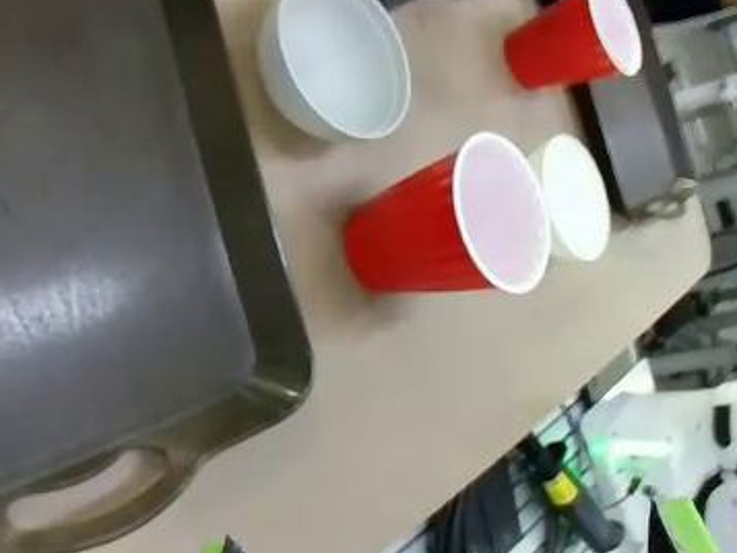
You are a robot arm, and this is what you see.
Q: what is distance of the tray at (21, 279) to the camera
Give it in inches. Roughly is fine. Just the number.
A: 13
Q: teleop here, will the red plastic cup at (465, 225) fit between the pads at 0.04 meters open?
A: No.
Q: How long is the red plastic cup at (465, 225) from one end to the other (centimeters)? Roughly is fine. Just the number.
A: 13
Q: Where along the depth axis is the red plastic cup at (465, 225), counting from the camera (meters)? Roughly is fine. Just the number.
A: 0.46
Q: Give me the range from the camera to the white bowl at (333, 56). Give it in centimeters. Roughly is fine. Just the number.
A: 51
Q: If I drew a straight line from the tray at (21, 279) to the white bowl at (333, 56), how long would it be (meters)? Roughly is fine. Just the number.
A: 0.28
